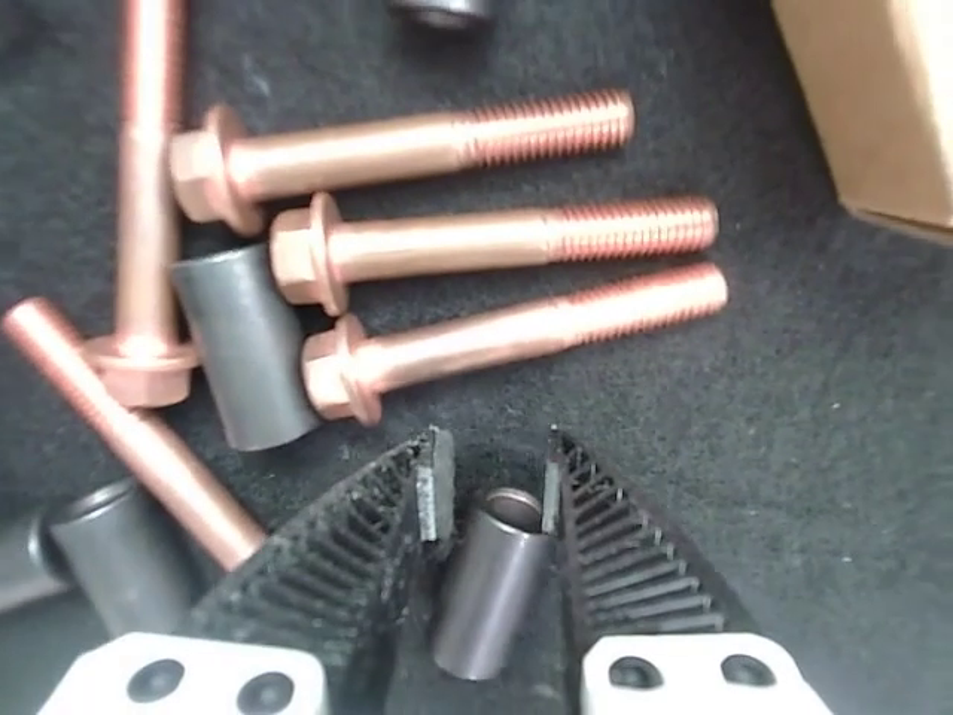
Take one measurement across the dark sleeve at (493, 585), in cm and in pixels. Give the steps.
Actual size ≈ 1.9 cm
Edge pixels: (448, 567), (534, 602)
Apparent size = √((534 - 448)² + (602 - 567)²) = 93 px
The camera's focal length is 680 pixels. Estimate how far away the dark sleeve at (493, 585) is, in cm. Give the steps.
Depth = focal length · actual size / apparent size = 680 · 1.9 / 93 = 13.9 cm
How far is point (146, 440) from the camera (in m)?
0.136
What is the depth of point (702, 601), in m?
0.088
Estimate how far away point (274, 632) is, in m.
0.084
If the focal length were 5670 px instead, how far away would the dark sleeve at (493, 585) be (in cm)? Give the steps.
Depth = focal length · actual size / apparent size = 5670 · 1.9 / 93 = 115.8 cm
